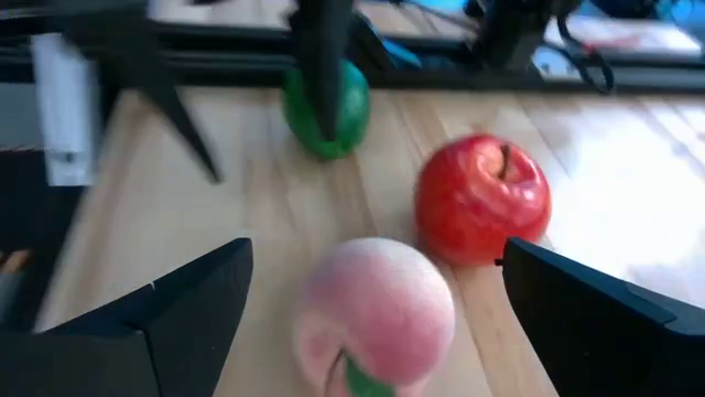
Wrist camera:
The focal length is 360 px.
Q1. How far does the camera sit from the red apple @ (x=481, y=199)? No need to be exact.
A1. roughly 20 cm

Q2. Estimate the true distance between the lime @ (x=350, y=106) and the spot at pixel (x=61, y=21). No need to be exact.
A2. roughly 17 cm

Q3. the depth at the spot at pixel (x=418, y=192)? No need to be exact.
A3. roughly 22 cm

